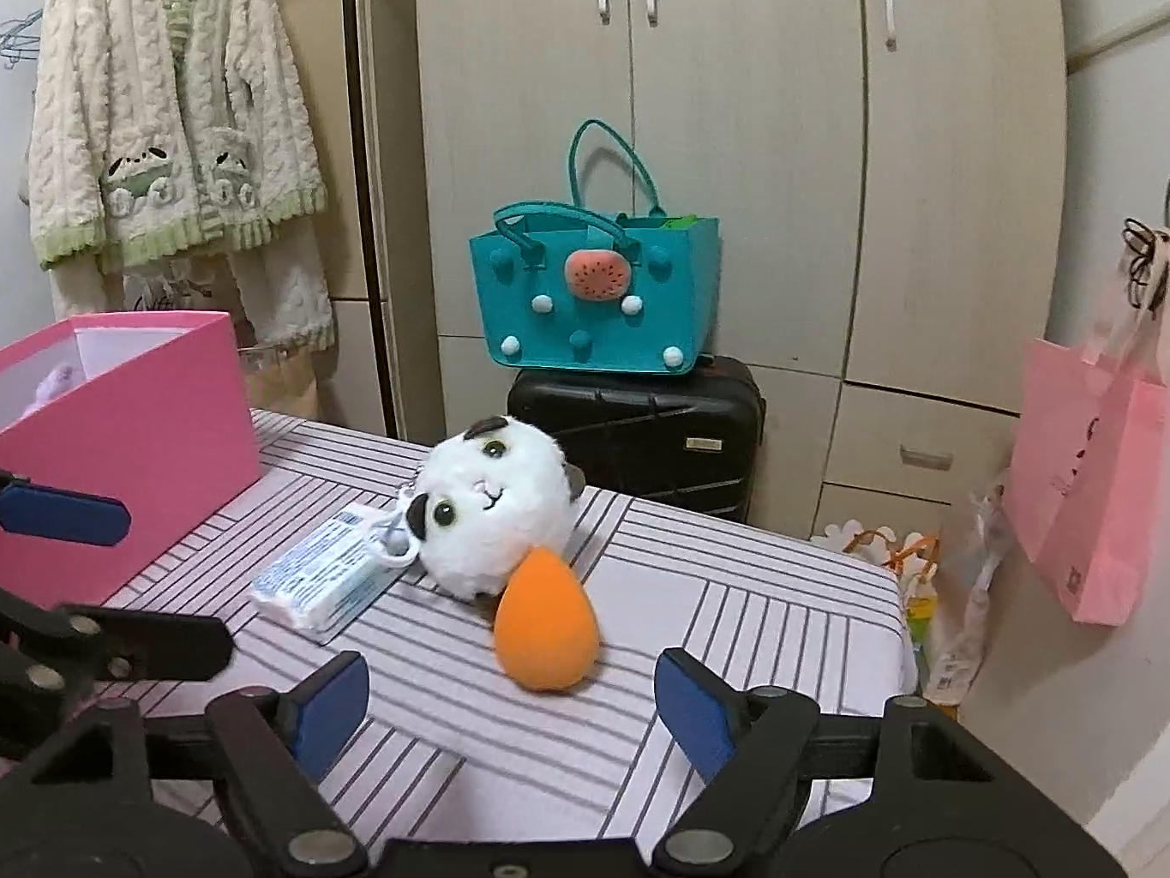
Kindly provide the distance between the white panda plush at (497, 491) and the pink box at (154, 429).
19.4 centimetres
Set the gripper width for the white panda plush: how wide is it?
7.0 centimetres
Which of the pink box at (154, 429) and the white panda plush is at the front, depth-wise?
The white panda plush
